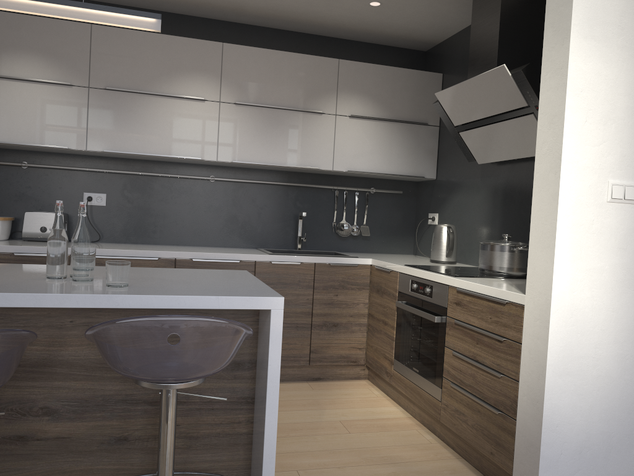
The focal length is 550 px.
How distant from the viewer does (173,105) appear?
362cm

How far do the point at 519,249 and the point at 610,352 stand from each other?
0.83 meters

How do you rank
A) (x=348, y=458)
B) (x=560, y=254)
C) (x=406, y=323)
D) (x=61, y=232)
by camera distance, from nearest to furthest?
(x=61, y=232) → (x=560, y=254) → (x=348, y=458) → (x=406, y=323)

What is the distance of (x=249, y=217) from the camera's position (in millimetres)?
4118

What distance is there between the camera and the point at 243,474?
6.39 feet

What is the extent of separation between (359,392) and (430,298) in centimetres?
97

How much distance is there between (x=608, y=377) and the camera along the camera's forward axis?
212 centimetres

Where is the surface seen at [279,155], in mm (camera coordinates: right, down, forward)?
(-262, -573, 3834)

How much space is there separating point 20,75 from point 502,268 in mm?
3063

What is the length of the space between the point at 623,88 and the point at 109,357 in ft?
6.63

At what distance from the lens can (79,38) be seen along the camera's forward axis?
3.45 meters

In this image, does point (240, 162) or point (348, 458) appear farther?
point (240, 162)

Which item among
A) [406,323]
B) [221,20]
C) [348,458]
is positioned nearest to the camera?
[348,458]

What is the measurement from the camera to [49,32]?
134 inches

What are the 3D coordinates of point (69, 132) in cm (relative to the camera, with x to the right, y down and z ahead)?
(-156, -67, 346)

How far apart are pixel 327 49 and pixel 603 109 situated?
8.44 ft

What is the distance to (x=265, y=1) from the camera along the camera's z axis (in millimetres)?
3593

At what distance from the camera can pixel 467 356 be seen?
255 centimetres

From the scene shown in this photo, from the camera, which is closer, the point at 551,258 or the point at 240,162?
the point at 551,258

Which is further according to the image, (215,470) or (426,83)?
(426,83)

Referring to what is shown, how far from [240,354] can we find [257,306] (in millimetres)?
284

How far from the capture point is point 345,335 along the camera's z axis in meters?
3.74

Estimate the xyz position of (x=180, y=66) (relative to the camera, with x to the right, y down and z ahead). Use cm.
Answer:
(-90, -113, 362)
